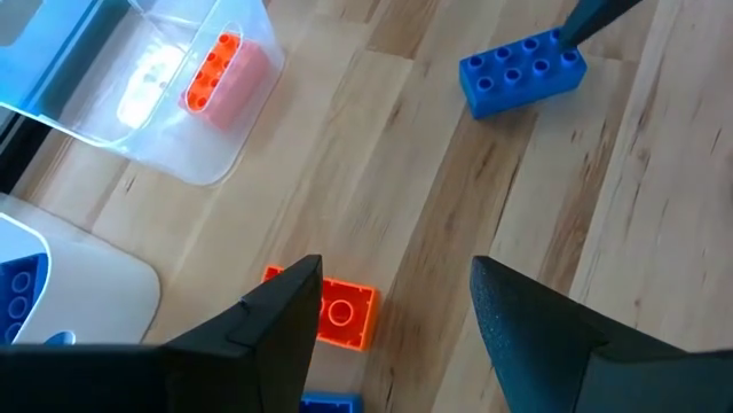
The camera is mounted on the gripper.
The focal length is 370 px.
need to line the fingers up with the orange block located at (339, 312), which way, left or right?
left
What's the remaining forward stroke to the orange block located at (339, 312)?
approximately 6.8 centimetres
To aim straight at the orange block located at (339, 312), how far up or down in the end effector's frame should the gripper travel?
down by 6.2 centimetres
